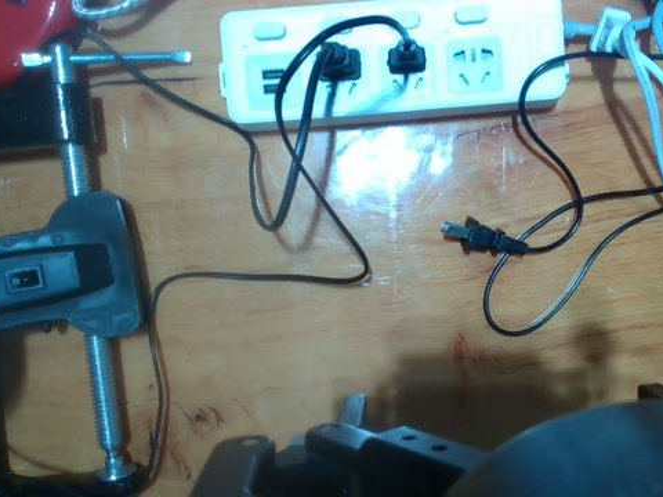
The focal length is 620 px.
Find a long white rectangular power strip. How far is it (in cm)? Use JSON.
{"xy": [486, 39], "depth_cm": 39.1}
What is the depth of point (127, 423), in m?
0.428
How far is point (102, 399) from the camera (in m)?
0.404
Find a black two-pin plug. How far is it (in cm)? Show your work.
Pixel: (481, 239)
Edges: (444, 223), (518, 255)
Size in pixels = sqrt((518 - 444)^2 + (255 - 223)^2) = 81 px
Actual size: about 5.7 cm
Depth = focal length * actual size / size in pixels = 620 * 5.7 / 81 = 43.6 cm
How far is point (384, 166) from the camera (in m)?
0.423
